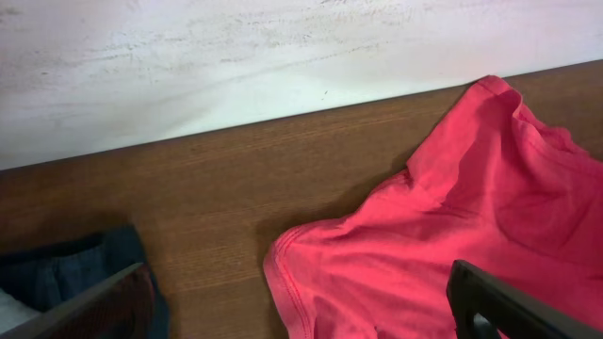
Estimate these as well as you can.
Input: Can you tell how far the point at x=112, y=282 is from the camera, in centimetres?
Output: 7.8
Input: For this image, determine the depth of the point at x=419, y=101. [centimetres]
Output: 33.1
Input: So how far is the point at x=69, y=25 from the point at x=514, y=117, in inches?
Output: 14.6
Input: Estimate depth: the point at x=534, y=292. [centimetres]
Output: 27.4
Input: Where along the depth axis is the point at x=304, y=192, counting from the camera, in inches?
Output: 11.9
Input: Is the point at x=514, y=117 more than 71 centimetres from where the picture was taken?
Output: no
